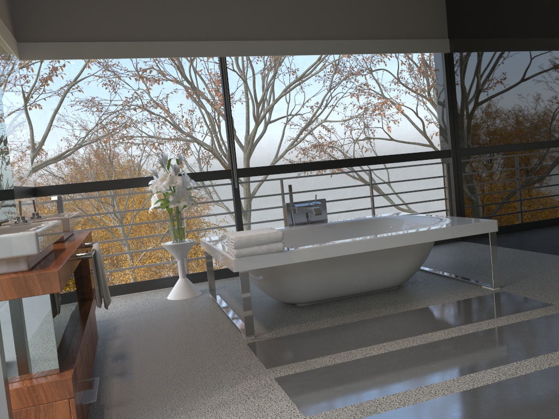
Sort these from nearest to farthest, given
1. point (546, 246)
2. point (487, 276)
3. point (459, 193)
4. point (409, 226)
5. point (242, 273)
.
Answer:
point (242, 273) → point (487, 276) → point (409, 226) → point (546, 246) → point (459, 193)

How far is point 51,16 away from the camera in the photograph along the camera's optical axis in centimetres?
427

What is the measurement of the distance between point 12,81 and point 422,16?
4.49 metres

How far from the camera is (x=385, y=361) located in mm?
2414

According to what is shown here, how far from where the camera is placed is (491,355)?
2.36 m

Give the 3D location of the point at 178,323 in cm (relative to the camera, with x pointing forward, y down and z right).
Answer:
(344, 84, -72)

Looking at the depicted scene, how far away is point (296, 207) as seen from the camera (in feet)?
14.4

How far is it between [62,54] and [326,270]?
119 inches

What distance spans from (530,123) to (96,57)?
4.06 m

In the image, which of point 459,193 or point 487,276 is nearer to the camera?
point 487,276

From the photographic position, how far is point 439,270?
4275 millimetres

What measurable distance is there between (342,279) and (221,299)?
105cm

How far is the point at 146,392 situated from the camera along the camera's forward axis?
2.32 metres

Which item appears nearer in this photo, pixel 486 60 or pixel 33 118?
pixel 486 60

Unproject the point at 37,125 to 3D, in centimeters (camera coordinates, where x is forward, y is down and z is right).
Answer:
(632, -103, -316)

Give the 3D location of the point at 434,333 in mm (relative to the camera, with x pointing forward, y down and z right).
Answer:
(2735, 729, 877)

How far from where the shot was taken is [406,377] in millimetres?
2206

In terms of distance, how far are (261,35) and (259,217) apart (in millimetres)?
2379

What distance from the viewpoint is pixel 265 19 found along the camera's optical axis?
15.9 feet

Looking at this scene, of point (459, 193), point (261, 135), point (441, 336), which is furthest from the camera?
point (261, 135)

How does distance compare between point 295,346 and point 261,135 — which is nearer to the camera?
point 295,346

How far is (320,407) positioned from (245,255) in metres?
1.12

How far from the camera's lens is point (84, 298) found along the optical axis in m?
3.01
